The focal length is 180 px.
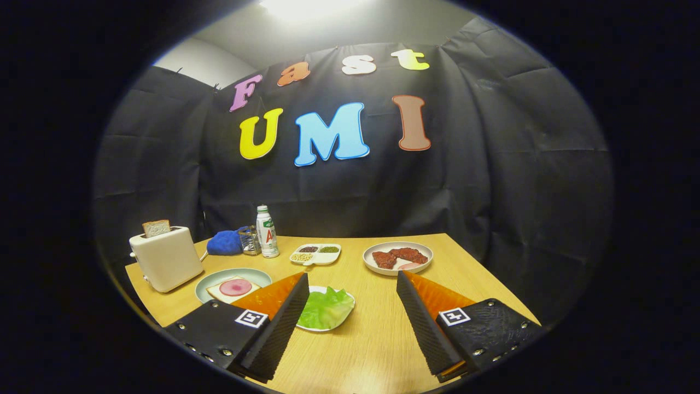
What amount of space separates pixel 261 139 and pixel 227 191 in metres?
0.370

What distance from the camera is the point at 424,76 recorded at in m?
0.502

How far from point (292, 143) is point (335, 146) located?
19.5cm

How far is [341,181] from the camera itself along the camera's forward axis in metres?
0.651

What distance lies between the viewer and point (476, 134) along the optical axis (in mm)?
518

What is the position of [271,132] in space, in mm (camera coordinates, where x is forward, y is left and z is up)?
(693, 390, 378)

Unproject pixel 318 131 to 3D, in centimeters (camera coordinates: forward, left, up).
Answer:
(64.5, 15.3, 32.9)

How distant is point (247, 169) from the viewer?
734mm

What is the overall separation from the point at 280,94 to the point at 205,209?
90.5 cm

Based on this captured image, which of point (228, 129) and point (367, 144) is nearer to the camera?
point (367, 144)

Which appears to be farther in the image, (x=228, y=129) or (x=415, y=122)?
(x=228, y=129)

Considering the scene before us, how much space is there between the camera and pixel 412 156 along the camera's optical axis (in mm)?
599

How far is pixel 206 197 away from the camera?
32.50 inches

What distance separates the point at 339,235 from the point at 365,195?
0.196m

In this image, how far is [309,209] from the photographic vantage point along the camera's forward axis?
68.4cm

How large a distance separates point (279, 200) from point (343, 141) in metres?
0.382

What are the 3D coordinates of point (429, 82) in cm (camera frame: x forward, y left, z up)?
(50.5, -28.8, 55.1)

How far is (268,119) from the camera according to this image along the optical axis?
692mm

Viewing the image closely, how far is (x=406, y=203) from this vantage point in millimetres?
621

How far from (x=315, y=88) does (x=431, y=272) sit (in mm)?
867
